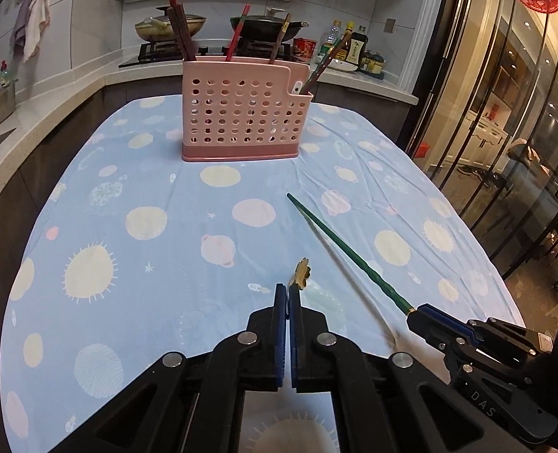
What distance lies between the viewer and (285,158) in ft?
1.238

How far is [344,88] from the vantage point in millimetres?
842

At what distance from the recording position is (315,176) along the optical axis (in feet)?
1.157

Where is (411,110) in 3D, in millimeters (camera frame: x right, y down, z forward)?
(653, -575, 980)

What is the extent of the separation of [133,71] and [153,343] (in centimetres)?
84.0

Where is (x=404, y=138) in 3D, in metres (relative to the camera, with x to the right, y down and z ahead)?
(0.652, -0.464, 1.096)

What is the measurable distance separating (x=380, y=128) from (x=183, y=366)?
1.212m

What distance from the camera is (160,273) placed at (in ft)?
0.664

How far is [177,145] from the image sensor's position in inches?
13.98

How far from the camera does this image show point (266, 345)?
80 mm

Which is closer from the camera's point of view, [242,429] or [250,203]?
[242,429]

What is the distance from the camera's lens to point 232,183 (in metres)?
0.309

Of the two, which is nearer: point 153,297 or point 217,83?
point 153,297

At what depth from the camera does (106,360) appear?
5.32 inches

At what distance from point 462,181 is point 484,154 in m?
0.903

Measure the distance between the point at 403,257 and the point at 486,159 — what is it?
3.986 meters

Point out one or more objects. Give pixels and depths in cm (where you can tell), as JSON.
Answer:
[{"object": "green chopstick", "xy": [341, 247], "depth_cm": 25.8}, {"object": "pink utensil holder", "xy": [242, 109], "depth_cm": 29.7}, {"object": "gold spoon", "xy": [302, 274]}, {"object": "blue cloth", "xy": [149, 247], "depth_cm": 21.8}]

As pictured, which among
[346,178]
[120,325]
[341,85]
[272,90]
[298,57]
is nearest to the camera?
[120,325]
